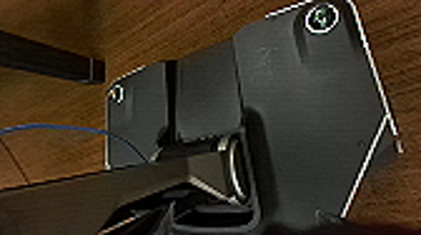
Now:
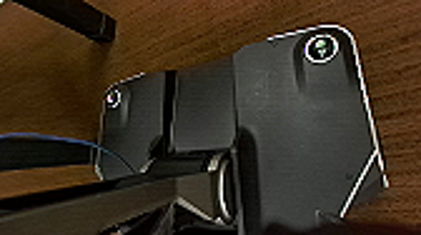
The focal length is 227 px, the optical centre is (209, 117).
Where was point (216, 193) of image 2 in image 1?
[228, 171]
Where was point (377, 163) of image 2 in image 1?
[389, 128]
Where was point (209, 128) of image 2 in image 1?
[214, 113]
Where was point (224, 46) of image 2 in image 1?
[222, 30]
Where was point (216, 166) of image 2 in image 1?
[226, 145]
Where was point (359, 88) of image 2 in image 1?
[364, 53]
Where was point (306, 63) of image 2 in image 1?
[308, 35]
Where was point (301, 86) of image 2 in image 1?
[304, 58]
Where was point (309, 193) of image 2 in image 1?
[322, 164]
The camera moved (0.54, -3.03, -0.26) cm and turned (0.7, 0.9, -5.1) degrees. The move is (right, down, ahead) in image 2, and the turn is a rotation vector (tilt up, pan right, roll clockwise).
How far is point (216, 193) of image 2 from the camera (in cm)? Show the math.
In image 1: (228, 171)
Lens distortion: small
With the camera's turn undone = (228, 171) rotated by (-0.7, -0.9, 5.1) degrees = (219, 175)
Parallax in y = 175 - 193 = -18 px
Pixels from centre = 175 - 117 = 58 px
Depth = (focal length * move down - pixels from centre * move ahead) / parallax = (227 * (-3.03) - 58 * (-0.26)) / (-18) = (-687.81 - (-15.08)) / (-18) = -672.73 / (-18) = 37.4 cm
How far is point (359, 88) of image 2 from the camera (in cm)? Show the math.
In image 1: (364, 53)
Lens distortion: small
With the camera's turn undone = (364, 53) rotated by (-0.7, -0.9, 5.1) degrees = (363, 70)
Parallax in y = 70 - 88 = -18 px
Pixels from centre = 70 - 117 = -47 px
Depth = (focal length * move down - pixels from centre * move ahead) / parallax = (227 * (-3.03) - (-47) * (-0.26)) / (-18) = (-687.81 - 12.22) / (-18) = -700.03 / (-18) = 38.9 cm
